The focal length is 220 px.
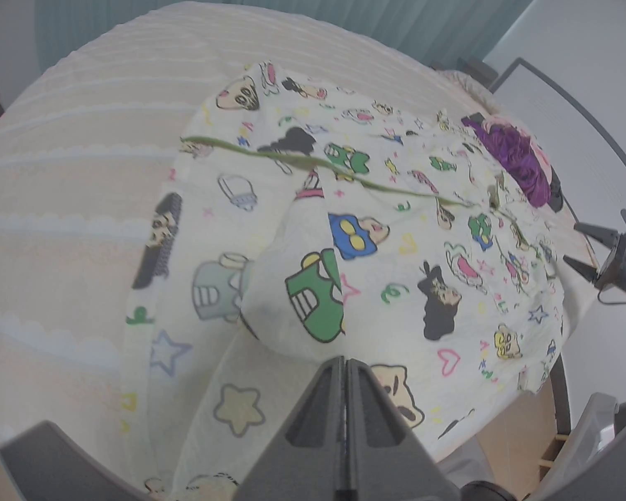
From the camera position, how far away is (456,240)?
194mm

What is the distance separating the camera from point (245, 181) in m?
0.163

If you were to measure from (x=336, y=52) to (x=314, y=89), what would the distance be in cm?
35.1

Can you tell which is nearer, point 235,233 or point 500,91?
point 235,233

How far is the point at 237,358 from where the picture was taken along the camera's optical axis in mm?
104

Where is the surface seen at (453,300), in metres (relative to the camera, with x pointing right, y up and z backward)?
(0.116, -0.043, -0.154)

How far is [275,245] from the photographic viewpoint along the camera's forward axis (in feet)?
0.460

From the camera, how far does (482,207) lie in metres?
0.243

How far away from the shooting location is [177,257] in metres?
0.122

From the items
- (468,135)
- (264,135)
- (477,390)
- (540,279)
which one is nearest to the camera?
(477,390)

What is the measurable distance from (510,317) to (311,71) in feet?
1.556

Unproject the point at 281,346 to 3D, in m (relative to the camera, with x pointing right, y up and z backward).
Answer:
(-0.018, -0.051, -0.109)

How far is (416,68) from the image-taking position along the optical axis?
0.714m

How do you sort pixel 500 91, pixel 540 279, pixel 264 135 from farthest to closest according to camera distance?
pixel 500 91, pixel 540 279, pixel 264 135

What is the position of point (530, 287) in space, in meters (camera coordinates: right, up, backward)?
(0.281, -0.048, -0.194)

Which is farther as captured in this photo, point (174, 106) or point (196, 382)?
point (174, 106)

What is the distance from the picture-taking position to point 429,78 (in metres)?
0.675

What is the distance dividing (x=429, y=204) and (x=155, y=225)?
0.242 meters

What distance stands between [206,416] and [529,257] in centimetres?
41.8

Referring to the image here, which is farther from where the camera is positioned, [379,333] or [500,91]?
[500,91]

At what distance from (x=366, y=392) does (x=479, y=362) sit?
0.457ft

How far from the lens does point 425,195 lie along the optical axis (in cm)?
21.1

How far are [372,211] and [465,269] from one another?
11.2cm
